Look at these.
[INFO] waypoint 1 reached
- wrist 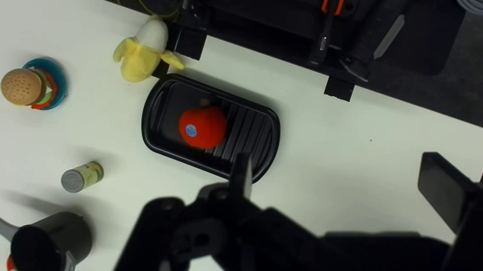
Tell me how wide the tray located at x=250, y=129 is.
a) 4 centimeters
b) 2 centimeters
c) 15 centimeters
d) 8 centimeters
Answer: c) 15 centimeters
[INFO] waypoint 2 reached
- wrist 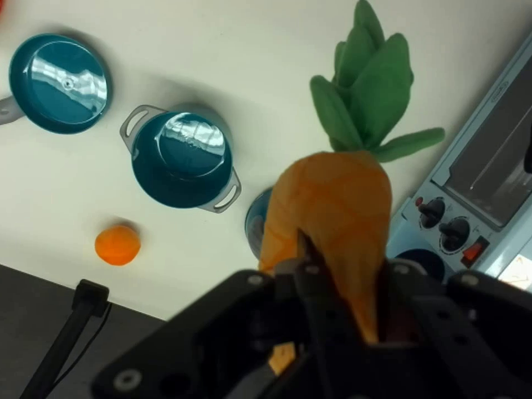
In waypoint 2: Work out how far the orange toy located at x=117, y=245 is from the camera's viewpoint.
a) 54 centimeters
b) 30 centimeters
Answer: a) 54 centimeters
